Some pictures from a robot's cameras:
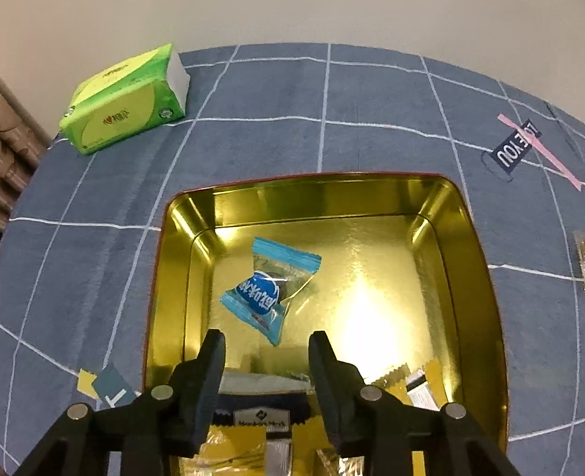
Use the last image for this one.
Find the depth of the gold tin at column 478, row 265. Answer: Approximately 5.3 in.
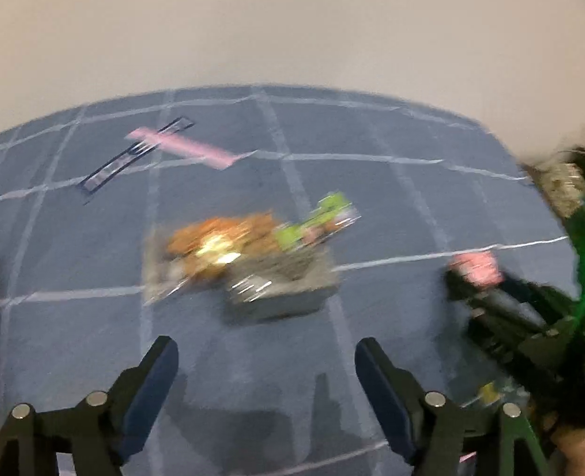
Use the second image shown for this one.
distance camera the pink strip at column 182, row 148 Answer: Approximately 10.2 in.
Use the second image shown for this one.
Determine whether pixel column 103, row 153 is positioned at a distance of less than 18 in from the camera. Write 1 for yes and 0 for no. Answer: 1
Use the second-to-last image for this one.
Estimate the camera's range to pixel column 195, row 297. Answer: Approximately 6.9 in.
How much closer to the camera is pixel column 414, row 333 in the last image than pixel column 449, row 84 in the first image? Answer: 3.8 in.
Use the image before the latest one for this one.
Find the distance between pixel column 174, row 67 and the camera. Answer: Approximately 10.0 in.
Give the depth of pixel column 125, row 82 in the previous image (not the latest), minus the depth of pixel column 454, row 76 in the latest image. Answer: -7.0 in.
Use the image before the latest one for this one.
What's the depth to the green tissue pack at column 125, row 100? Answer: Approximately 8.9 in.
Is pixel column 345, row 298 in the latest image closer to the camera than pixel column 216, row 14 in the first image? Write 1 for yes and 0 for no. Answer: 1
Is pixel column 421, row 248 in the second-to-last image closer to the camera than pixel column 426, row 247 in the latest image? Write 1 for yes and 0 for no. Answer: 1
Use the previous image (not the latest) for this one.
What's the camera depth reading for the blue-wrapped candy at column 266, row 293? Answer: Approximately 6.0 in.
